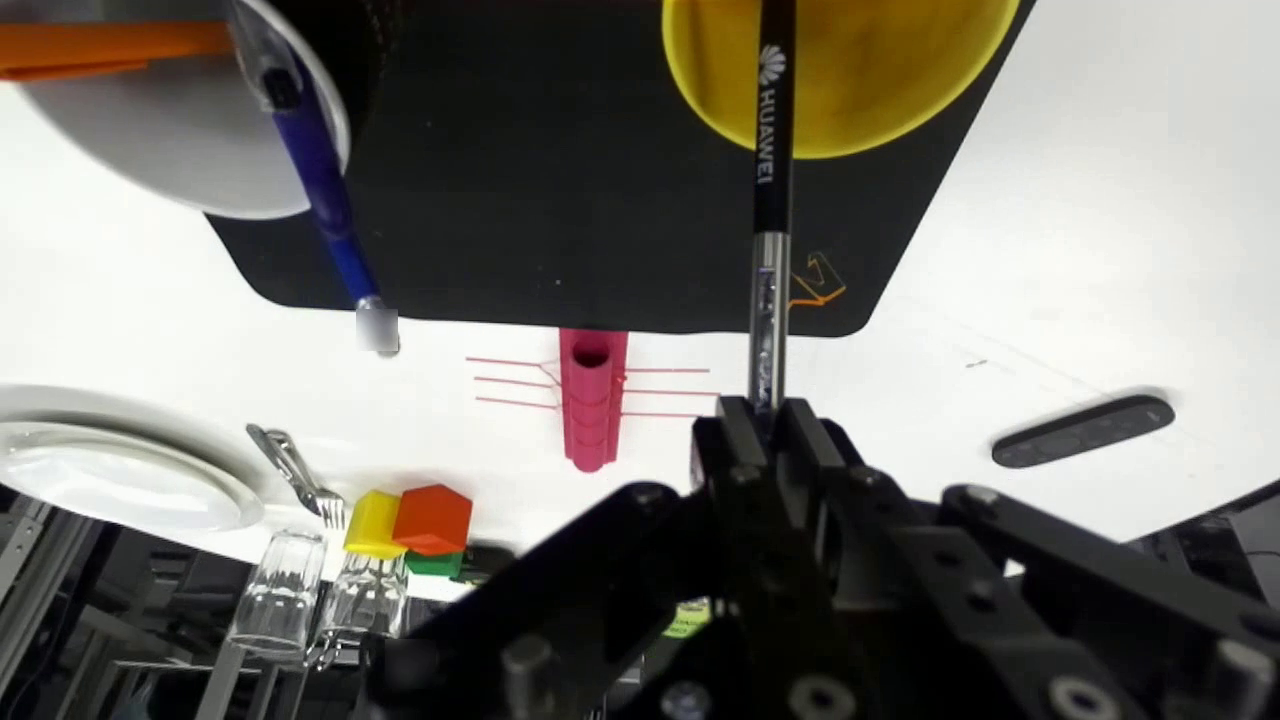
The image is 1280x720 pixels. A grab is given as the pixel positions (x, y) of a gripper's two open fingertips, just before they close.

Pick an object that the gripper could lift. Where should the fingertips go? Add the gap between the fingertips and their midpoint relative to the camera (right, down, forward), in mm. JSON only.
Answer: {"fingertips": [[557, 400], [634, 404]], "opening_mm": 55, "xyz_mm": [-33, 29, 523]}

